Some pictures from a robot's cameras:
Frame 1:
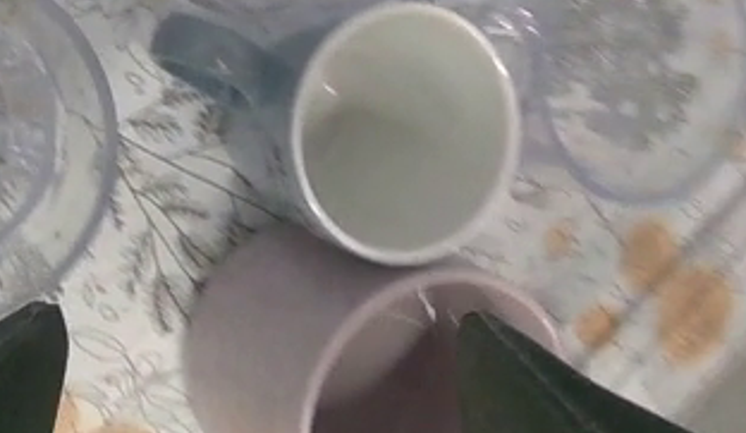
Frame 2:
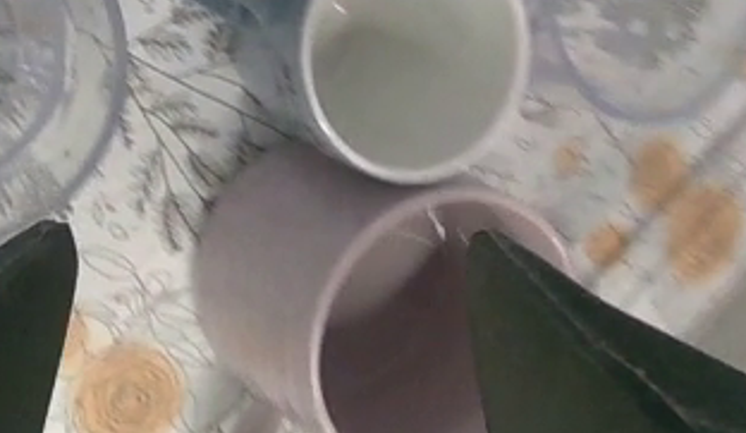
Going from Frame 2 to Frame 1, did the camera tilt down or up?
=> up
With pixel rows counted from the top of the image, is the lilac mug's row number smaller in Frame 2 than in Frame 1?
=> yes
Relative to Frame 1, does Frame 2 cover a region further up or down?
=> down
